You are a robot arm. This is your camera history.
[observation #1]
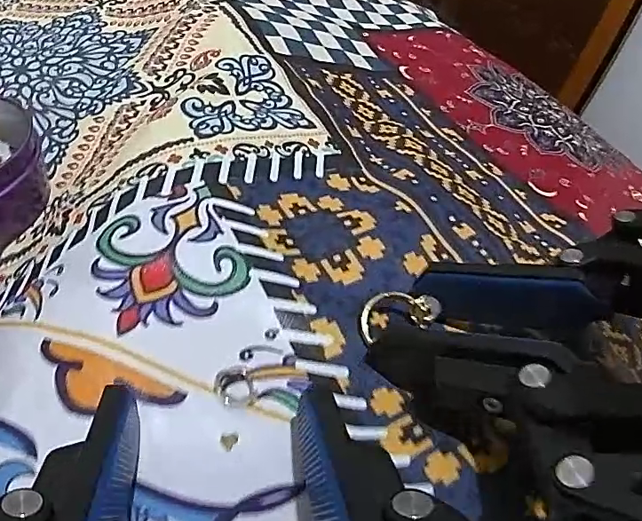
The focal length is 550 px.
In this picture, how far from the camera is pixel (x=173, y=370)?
roughly 13.4 centimeters
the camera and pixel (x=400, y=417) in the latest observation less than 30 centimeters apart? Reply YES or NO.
YES
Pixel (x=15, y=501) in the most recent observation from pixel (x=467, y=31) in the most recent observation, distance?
roughly 228.7 centimeters
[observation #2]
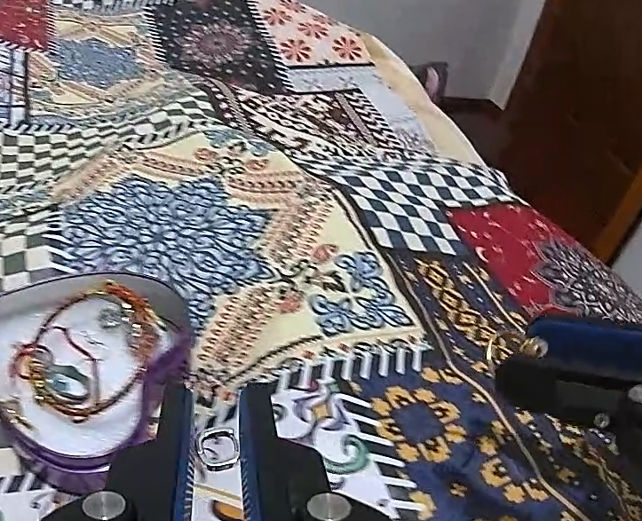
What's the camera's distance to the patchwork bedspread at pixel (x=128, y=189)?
roughly 33.6 centimeters
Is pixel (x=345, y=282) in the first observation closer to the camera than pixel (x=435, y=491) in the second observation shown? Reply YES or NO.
YES
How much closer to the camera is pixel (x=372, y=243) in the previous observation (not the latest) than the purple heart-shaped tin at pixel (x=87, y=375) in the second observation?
3.3 centimeters
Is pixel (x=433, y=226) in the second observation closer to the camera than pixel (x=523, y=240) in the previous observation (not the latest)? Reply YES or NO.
NO
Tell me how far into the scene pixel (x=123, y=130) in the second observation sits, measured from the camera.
roughly 43.6 centimeters
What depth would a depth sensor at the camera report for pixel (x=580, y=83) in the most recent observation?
roughly 185.2 centimeters
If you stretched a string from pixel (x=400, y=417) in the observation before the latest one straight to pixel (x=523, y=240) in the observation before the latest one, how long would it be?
roughly 11.0 centimeters
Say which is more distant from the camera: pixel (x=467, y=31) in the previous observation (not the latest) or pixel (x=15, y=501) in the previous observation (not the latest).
pixel (x=467, y=31) in the previous observation (not the latest)
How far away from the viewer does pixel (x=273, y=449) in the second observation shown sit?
roughly 9.8 centimeters
